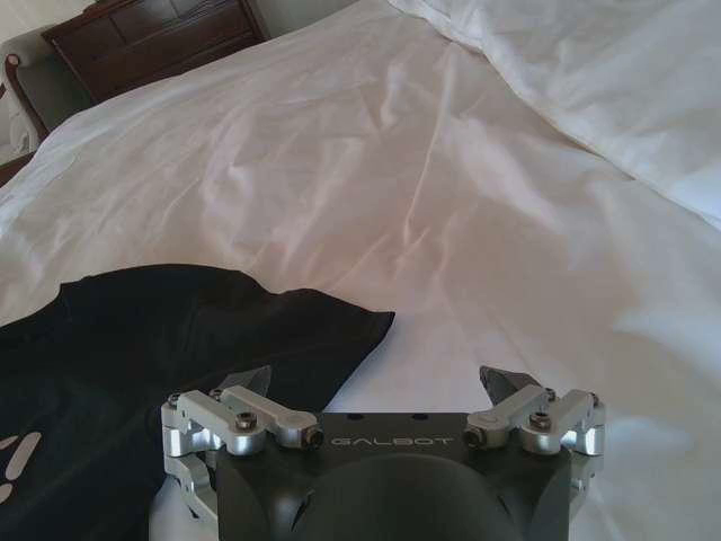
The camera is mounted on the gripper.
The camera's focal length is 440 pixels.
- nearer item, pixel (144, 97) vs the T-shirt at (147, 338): T-shirt at (147, 338)
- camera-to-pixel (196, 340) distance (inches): 14
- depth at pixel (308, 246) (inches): 17
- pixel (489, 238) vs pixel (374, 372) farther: pixel (489, 238)
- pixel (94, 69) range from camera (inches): 103
